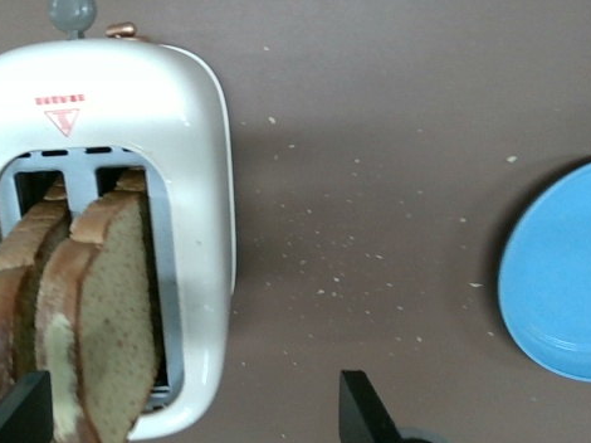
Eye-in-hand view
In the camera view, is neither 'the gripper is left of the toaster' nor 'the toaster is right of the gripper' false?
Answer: No.
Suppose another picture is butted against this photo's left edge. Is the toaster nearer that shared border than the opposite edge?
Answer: Yes.
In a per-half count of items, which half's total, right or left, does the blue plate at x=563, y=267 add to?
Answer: Right.
